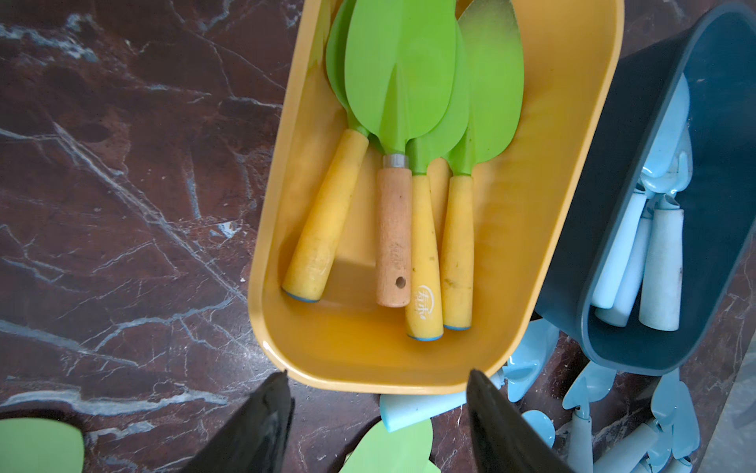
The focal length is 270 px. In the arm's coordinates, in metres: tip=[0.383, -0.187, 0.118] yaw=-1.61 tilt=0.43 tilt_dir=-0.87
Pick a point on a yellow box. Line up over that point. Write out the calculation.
Yellow box: at (255, 265)
Going straight down, the gripper lands at: (332, 284)
Offset right in the image: about -0.041 m
Offset up in the image: about 0.034 m
Image right, in the arm's axes = (cos(yaw), sin(yaw)) = (cos(-1.61), sin(-1.61)) = (-0.039, -0.999)
Image up, in the arm's axes = (-sin(yaw), cos(yaw)) = (0.999, -0.039)
Move = offset right * image right + offset up * image up = -0.041 * (-0.039, -0.999) + 0.034 * (0.999, -0.039) = (0.036, 0.040) m
Goal = tip + move = (0.383, -0.187) + (0.036, 0.040) = (0.419, -0.147) m
Length of the move = sqrt(0.036^2 + 0.040^2) = 0.054 m
Already lined up (within 0.02 m)? 0.054 >= 0.02, so no
